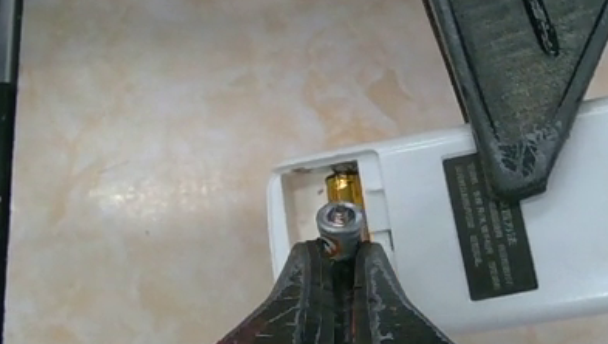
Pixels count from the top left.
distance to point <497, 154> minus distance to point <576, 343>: -237 millimeters.
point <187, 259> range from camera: 404 millimeters.
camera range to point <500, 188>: 157 millimeters.
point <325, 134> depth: 447 millimeters.
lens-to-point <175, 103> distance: 450 millimeters.
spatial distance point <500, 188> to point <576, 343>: 284 millimeters.
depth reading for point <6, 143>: 431 millimeters.
